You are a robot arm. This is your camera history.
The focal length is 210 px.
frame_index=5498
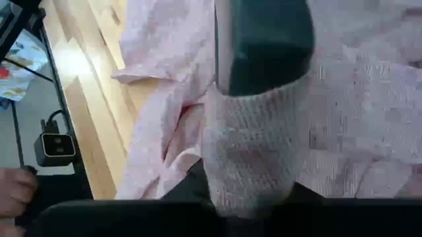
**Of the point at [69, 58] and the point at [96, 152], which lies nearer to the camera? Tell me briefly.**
The point at [96, 152] is closer to the camera.

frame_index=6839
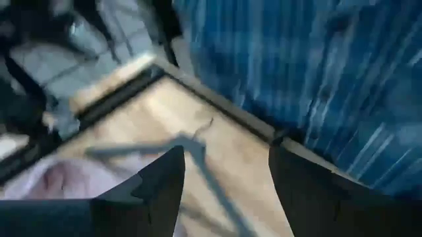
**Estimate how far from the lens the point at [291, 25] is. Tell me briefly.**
Estimated at 30.3 centimeters.

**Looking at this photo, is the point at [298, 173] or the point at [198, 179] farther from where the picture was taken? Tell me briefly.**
The point at [198, 179], by depth.

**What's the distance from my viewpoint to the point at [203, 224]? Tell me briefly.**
Maybe 39.7 centimeters.

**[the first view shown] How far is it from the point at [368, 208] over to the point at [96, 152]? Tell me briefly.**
36.6 centimeters

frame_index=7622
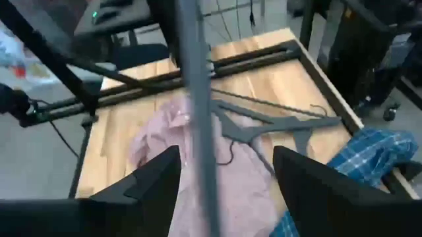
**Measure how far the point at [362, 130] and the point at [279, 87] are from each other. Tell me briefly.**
Roughly 25.9 centimeters in a straight line.

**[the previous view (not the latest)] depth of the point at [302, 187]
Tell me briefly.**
7.7 centimeters from the camera.

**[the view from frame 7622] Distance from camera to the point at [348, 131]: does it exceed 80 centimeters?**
no

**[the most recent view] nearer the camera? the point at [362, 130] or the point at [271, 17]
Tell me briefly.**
That would be the point at [362, 130].

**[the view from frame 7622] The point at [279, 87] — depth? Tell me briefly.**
67.4 centimeters.

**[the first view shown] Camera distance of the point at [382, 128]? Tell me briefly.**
About 14.6 centimeters from the camera.

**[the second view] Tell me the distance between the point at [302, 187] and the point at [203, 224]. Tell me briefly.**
36.7 centimeters

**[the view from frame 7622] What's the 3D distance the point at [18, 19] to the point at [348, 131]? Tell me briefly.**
Just about 84.5 centimeters.

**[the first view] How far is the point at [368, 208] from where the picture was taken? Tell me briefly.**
3.5 centimeters from the camera.

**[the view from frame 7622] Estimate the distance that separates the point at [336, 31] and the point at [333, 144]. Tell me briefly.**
Close to 110.0 centimeters.

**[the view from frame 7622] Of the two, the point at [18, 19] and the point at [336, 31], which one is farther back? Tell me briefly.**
The point at [336, 31] sits farther back.

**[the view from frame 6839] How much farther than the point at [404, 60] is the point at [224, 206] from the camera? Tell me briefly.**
Looks like 18.5 centimeters.

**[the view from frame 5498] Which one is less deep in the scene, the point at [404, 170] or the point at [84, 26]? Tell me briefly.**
It's the point at [404, 170].

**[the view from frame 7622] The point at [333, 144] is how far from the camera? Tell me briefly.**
About 52.2 centimeters from the camera.

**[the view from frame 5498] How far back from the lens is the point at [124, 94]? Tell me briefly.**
It's about 32.0 centimeters away.

